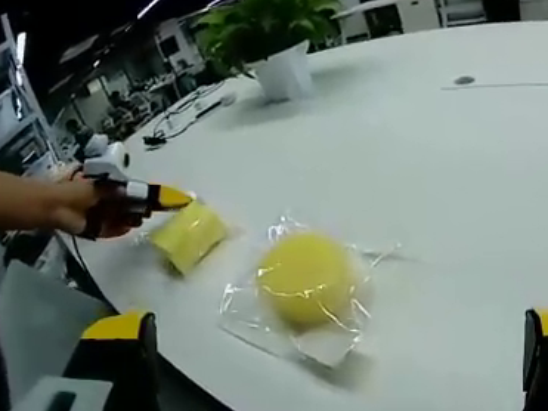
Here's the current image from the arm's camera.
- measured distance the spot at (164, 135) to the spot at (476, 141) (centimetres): 108.0
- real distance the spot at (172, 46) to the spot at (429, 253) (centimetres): 610.4
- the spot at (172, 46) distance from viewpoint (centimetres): 512.8
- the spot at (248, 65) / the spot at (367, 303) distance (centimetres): 67.6
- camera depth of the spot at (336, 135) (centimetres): 51.0
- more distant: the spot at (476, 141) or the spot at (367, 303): spot at (476, 141)
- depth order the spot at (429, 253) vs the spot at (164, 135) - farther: spot at (164, 135)
